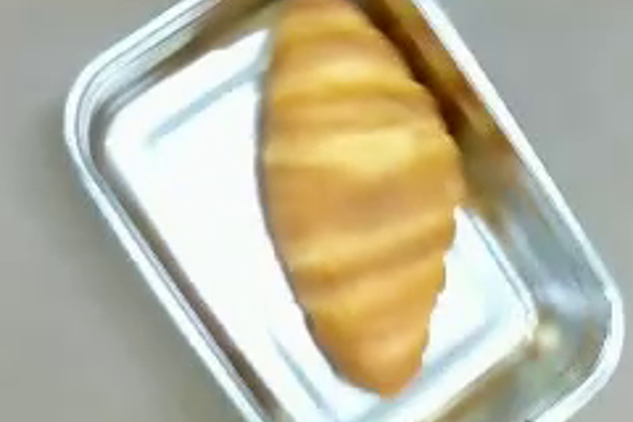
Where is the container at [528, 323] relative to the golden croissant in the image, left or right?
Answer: Right.
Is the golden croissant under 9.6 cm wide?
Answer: Yes.
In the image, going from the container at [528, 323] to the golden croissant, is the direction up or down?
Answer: Up.
